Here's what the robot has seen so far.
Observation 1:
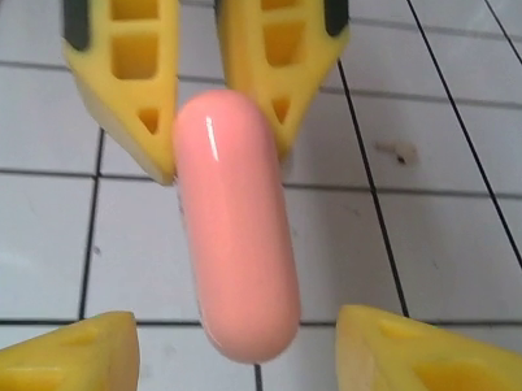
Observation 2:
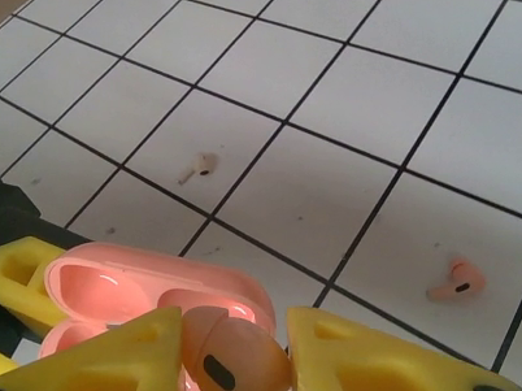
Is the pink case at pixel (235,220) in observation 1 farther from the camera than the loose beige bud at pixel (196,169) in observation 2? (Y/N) N.
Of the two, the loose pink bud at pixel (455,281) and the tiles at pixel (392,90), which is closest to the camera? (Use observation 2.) The loose pink bud.
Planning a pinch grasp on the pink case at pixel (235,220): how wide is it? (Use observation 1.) 20 millimetres.
